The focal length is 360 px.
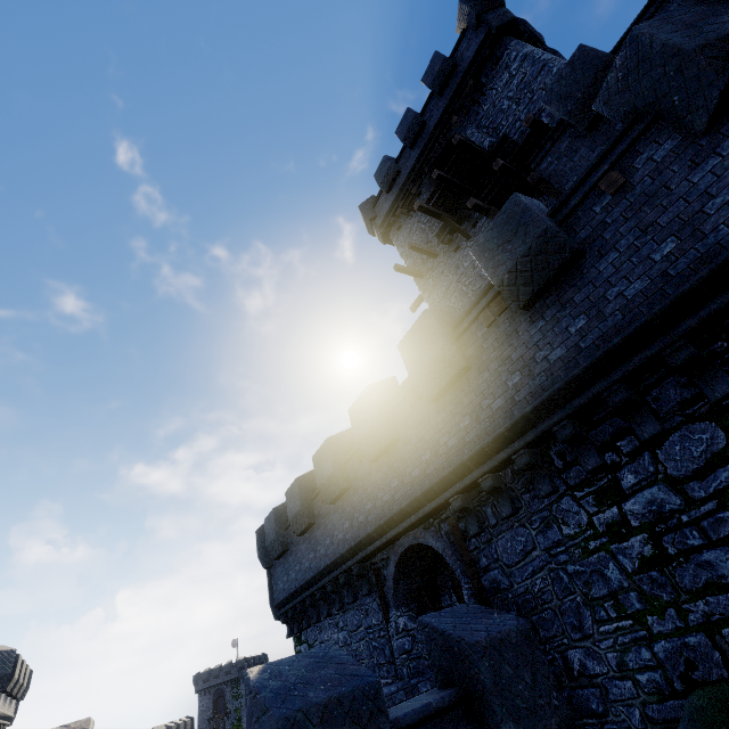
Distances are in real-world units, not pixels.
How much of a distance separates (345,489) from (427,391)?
195 inches

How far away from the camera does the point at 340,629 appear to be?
12102mm

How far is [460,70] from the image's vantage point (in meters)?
16.6

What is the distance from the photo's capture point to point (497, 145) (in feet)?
46.5

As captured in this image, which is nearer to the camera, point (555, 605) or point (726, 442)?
point (726, 442)

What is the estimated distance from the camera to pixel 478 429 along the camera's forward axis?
7.59 meters

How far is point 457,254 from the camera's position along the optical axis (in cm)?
1606

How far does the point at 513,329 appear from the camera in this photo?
716 cm

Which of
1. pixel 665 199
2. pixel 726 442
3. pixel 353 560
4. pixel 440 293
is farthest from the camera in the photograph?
pixel 440 293

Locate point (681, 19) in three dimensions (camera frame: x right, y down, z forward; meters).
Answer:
(4.38, -4.75, 5.03)

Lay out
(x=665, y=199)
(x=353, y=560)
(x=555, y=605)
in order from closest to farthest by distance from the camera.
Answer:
(x=665, y=199)
(x=555, y=605)
(x=353, y=560)

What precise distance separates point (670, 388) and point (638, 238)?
7.47ft

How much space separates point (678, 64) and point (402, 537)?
34.4 feet

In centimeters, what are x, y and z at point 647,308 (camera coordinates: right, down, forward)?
(409, -81, 526)

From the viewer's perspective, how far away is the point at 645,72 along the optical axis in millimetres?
5344

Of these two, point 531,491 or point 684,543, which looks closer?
point 684,543

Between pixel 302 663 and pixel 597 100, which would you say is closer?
pixel 302 663

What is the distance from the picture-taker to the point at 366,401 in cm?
1051

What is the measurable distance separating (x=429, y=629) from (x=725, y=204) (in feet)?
24.8

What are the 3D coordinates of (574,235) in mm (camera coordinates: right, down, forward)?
(3646, -2243, 6324)

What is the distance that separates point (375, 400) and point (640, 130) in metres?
7.65

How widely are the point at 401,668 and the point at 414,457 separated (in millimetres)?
5242

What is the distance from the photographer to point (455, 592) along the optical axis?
1358 cm
